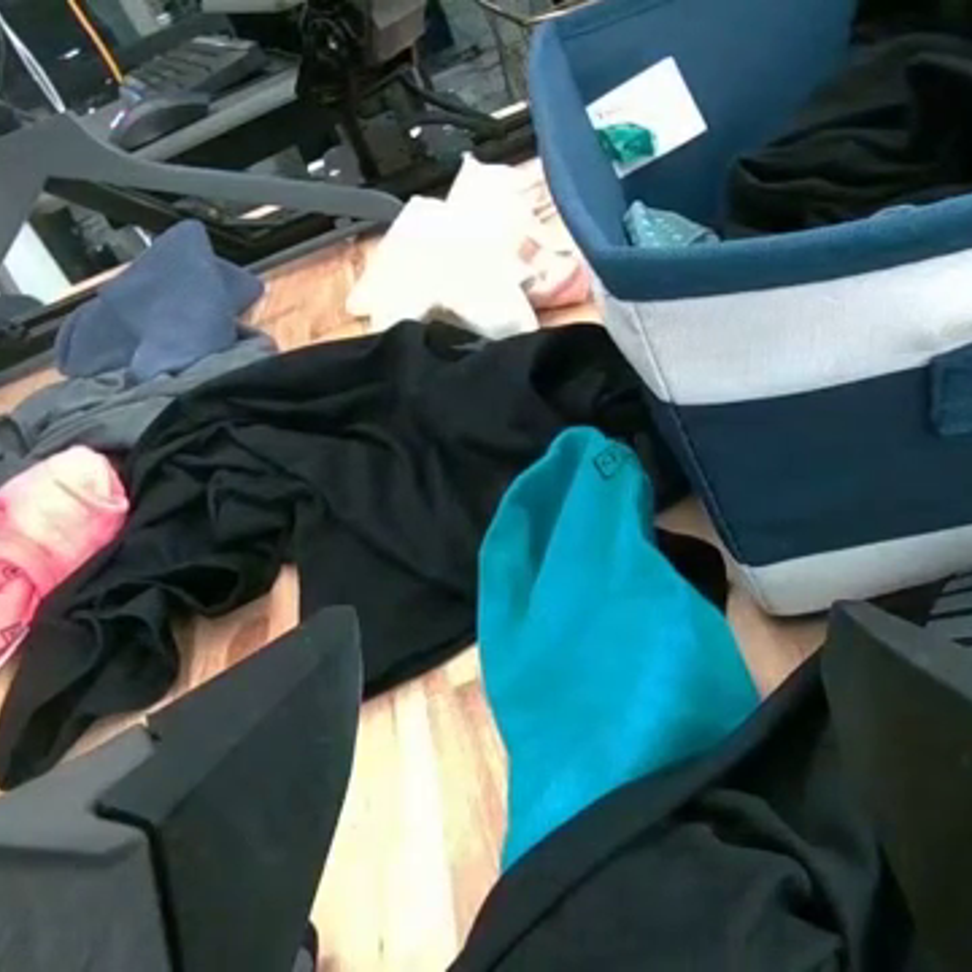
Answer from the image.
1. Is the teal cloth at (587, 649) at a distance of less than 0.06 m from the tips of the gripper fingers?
no
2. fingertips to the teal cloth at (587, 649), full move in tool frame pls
right by 0.006 m, then down by 0.064 m, then forward by 0.102 m
